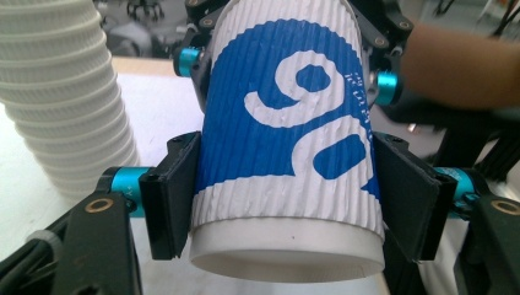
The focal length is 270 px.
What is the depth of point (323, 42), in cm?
9.4
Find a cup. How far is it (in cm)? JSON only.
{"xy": [288, 134], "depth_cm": 8.0}
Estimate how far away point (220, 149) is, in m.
0.086
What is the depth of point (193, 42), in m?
0.148
